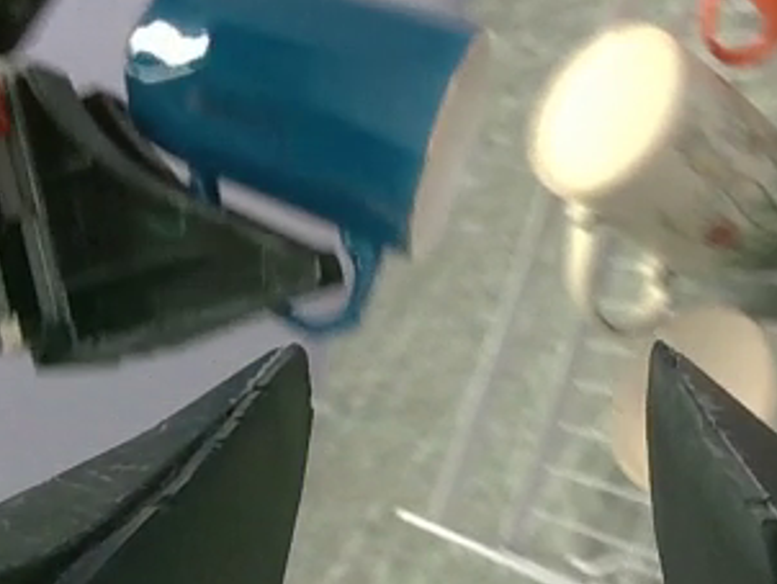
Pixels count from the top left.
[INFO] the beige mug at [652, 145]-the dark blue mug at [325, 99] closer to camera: The dark blue mug.
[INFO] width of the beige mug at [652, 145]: 11.4 centimetres.
